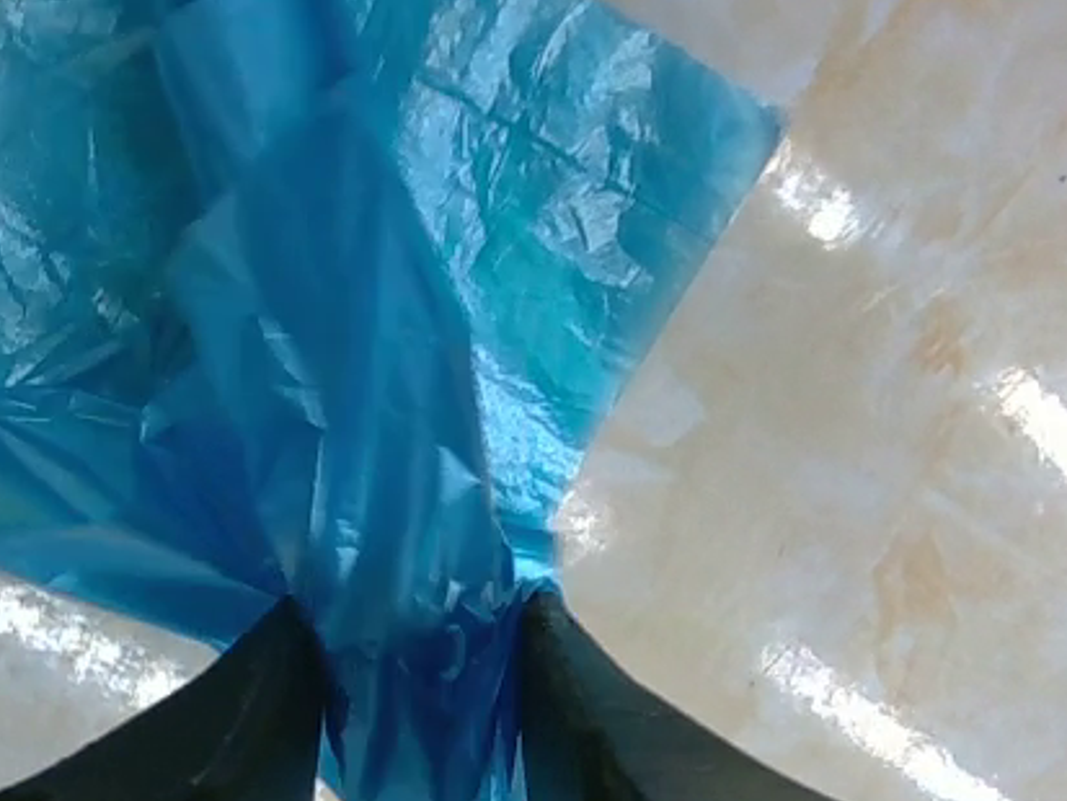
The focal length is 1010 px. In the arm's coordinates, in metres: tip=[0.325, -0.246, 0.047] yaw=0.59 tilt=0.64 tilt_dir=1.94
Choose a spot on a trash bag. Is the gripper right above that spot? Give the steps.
Trash bag: pixel (324, 308)
Where the gripper would land: (417, 619)
Offset right in the picture ≈ -0.013 m
Offset up in the picture ≈ 0.046 m
Picture right, in the arm's axes = (cos(yaw), sin(yaw)) = (cos(0.59), sin(0.59)) = (0.831, 0.556)
Picture up, in the arm's axes = (-sin(yaw), cos(yaw)) = (-0.556, 0.831)
Move = offset right · picture right + offset up · picture up = -0.013 · (0.831, 0.556) + 0.046 · (-0.556, 0.831) = (-0.036, 0.031) m
New position = tip + move = (0.325, -0.246) + (-0.036, 0.031) = (0.289, -0.215) m
Length of the move = √((-0.036)² + 0.031²) = 0.048 m
Lined up (within 0.02 m)? 0.048 ≥ 0.02, so no
